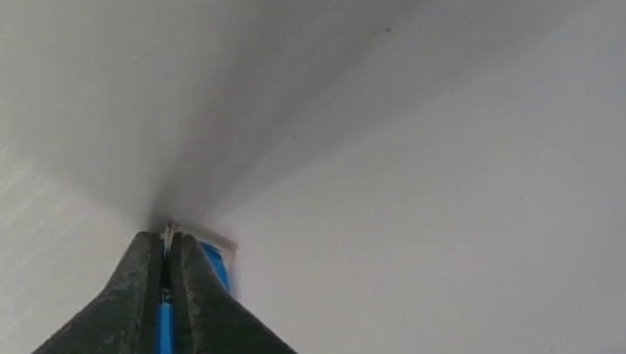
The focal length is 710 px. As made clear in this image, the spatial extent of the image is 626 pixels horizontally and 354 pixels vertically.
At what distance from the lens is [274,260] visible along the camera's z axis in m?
0.173

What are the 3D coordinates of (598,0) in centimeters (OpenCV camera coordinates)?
(5.5, -3.5, 15.2)

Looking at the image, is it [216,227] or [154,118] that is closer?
[154,118]

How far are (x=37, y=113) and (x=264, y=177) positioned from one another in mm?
51

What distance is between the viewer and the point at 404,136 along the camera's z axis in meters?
0.159

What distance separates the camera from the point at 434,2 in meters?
0.136

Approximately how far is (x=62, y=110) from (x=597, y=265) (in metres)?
0.175

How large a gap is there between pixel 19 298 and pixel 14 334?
13 mm

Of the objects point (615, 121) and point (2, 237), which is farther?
point (615, 121)

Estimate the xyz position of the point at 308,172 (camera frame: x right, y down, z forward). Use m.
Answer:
(-0.001, -0.001, 0.155)

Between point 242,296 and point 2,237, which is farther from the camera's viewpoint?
point 242,296

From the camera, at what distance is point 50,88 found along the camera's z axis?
11.5 cm

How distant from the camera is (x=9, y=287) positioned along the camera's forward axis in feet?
0.476

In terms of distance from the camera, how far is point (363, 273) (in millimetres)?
191

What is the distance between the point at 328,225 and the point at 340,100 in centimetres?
3.8

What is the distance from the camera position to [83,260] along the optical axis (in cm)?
14.8

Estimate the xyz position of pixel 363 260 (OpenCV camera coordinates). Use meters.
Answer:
(0.012, 0.021, 0.187)

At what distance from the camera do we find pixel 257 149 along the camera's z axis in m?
0.145

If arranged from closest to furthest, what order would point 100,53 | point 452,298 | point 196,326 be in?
point 196,326
point 100,53
point 452,298

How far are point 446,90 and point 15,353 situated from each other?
0.115 m

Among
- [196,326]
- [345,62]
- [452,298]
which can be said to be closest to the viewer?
[196,326]

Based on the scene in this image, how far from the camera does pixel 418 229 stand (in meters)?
0.186

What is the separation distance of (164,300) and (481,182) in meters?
0.093
